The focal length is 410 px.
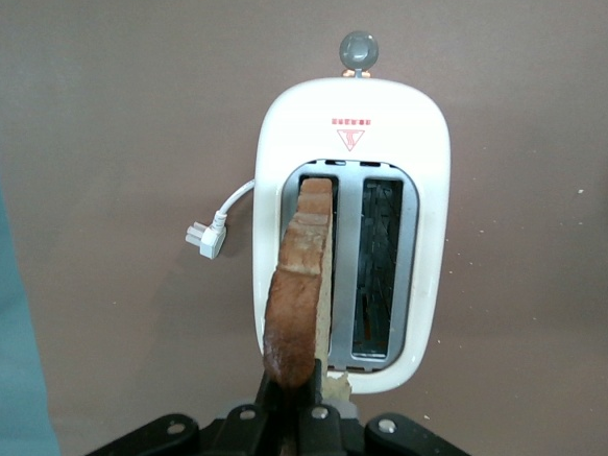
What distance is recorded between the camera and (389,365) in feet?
0.939

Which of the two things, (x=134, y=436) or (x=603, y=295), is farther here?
(x=603, y=295)

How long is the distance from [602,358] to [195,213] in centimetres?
48.1

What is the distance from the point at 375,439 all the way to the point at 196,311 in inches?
15.71

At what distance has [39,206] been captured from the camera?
1.518 ft

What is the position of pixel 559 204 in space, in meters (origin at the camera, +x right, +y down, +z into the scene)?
(0.261, -0.025, 0.401)

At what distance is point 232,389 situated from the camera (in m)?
0.497

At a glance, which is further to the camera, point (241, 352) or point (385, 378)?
point (241, 352)

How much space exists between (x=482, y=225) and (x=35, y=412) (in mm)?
603

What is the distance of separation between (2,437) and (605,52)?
32.98 inches

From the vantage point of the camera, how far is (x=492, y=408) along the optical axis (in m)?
0.467

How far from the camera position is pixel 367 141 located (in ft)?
0.816

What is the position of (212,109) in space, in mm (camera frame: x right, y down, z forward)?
(-93, -121, 415)

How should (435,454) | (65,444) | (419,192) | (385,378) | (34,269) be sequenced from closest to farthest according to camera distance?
1. (435,454)
2. (419,192)
3. (385,378)
4. (34,269)
5. (65,444)

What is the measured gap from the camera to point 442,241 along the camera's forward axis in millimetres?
266

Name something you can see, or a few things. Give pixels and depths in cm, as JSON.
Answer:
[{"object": "toast slice", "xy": [296, 298], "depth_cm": 14.2}, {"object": "toaster", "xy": [348, 236], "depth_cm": 27.0}]

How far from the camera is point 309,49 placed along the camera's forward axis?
39.1 centimetres

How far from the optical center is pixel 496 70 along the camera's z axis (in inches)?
14.86
